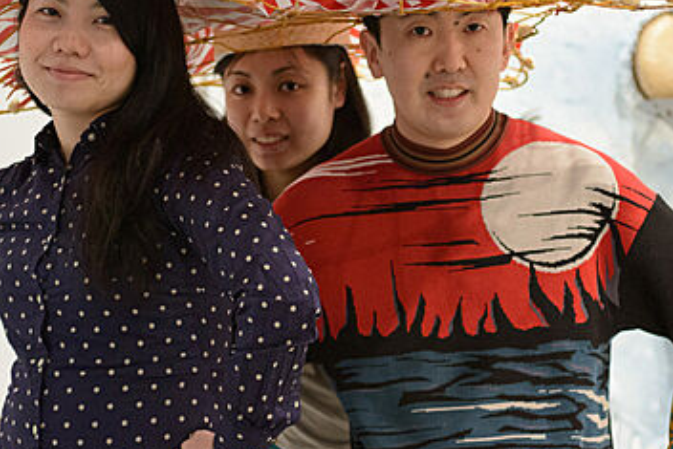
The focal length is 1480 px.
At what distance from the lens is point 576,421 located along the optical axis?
62.8 inches

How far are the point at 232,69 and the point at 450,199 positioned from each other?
23.1 inches

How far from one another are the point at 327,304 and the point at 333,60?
0.59 metres

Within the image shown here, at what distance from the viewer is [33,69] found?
1.50 m

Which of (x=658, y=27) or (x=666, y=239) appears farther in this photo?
(x=658, y=27)

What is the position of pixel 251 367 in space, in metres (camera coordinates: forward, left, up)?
(1.43, 0.08, -0.14)

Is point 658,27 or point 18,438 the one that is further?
point 658,27

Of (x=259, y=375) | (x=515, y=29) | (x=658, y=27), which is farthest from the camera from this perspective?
(x=658, y=27)

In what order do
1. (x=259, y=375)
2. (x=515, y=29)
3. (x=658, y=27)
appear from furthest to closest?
(x=658, y=27) → (x=515, y=29) → (x=259, y=375)

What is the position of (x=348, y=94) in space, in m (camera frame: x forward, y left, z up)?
(2.22, -0.02, 0.19)

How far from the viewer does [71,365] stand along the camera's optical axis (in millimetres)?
1483

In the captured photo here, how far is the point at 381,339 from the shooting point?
1.61 meters

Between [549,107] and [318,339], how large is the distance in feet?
5.01

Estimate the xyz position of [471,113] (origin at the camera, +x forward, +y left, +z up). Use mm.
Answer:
(1604, -147, 121)

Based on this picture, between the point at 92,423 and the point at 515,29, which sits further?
the point at 515,29

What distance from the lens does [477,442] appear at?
62.2 inches

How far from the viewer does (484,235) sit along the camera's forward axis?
1620 millimetres

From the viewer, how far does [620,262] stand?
5.41ft

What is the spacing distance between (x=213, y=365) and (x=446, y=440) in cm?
28

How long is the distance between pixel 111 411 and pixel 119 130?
28 centimetres

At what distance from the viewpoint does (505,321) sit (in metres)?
1.60

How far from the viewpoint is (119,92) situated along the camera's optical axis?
1520 millimetres

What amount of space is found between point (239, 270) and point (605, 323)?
17.8 inches
